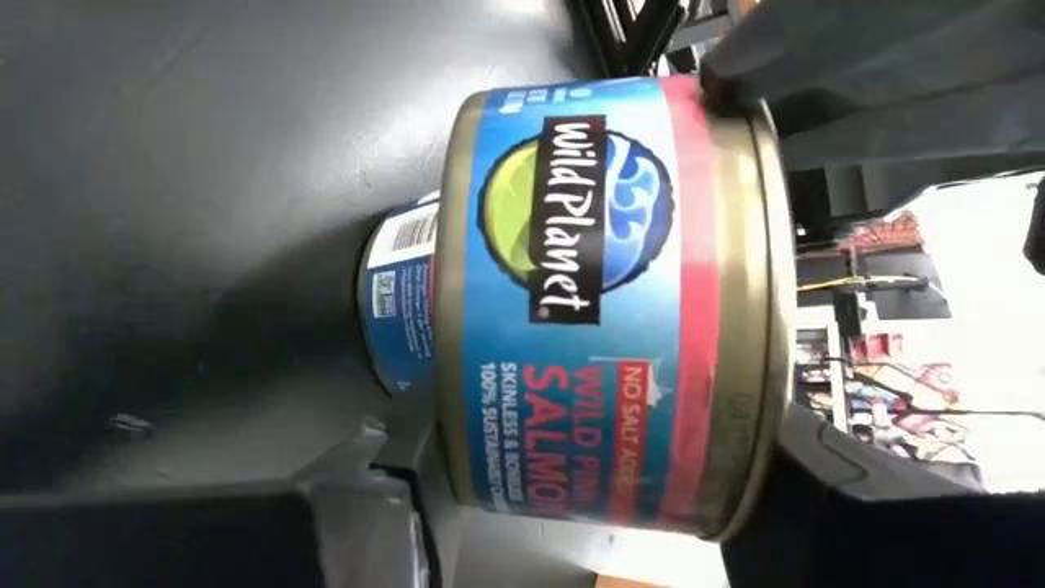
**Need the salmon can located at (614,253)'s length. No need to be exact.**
65 millimeters

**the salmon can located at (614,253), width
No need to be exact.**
44 millimeters

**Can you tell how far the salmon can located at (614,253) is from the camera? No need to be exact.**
66 millimeters

